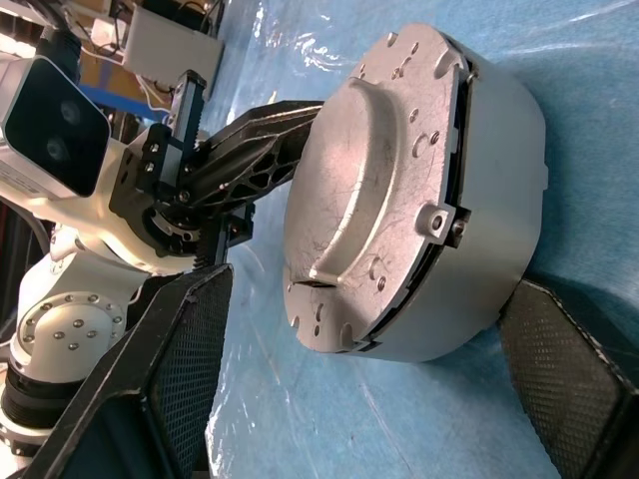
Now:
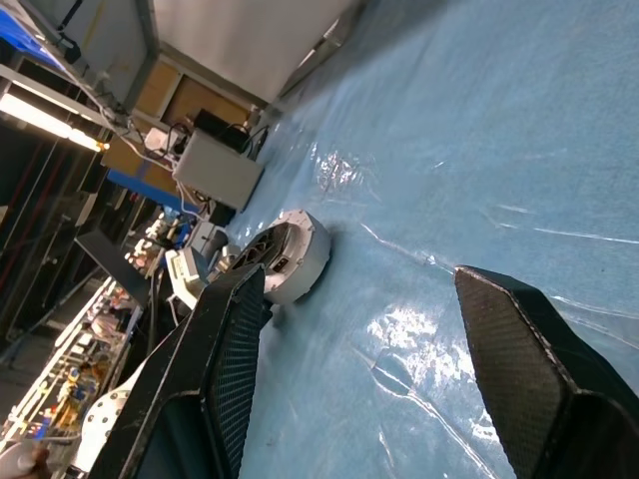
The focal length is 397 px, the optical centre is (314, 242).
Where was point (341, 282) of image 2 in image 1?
hidden
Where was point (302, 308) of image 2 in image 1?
hidden
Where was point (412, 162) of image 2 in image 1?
out of view
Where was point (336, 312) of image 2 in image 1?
hidden
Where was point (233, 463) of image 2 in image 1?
on the gripper
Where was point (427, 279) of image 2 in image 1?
hidden
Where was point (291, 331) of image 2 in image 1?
hidden
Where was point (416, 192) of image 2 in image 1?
out of view
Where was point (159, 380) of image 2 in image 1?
on the gripper
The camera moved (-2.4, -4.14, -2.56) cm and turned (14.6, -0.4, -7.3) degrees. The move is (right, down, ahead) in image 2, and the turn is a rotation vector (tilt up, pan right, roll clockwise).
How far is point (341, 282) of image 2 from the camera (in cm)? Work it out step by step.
Match in image 1: hidden, so can't triangulate
Depth by eye ≈ 30.1 cm
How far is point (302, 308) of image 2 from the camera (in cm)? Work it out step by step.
Match in image 1: hidden, so can't triangulate
Depth by eye ≈ 34.5 cm
